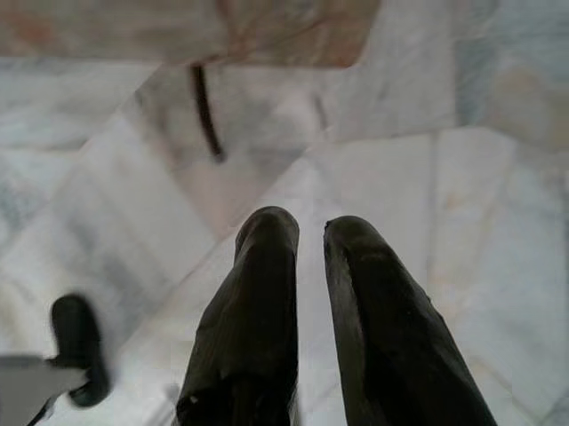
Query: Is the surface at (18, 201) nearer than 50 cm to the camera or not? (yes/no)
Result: No
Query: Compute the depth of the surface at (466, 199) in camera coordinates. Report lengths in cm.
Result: Roughly 64.9 cm
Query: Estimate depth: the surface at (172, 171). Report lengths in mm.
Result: Roughly 640 mm
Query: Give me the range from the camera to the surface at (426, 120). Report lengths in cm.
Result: Roughly 64.5 cm
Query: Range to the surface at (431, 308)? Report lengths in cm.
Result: Roughly 6.5 cm
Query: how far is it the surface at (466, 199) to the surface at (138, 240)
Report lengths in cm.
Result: Roughly 59.4 cm
